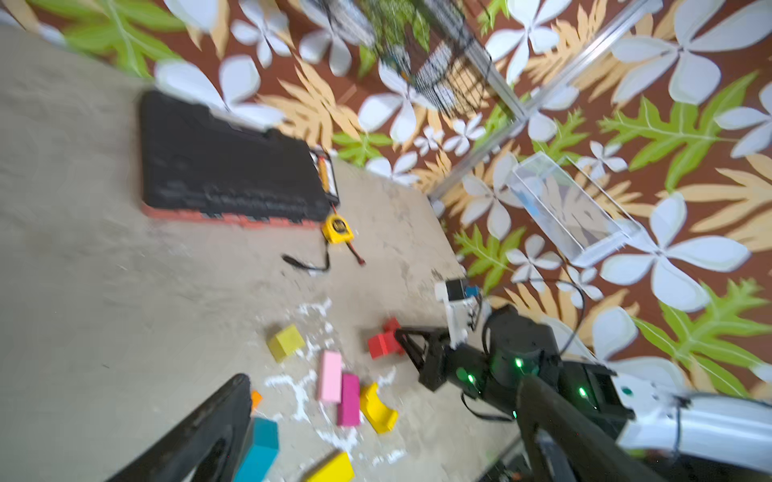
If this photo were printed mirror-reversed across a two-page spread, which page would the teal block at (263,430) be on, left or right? right
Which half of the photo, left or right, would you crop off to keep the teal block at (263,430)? right
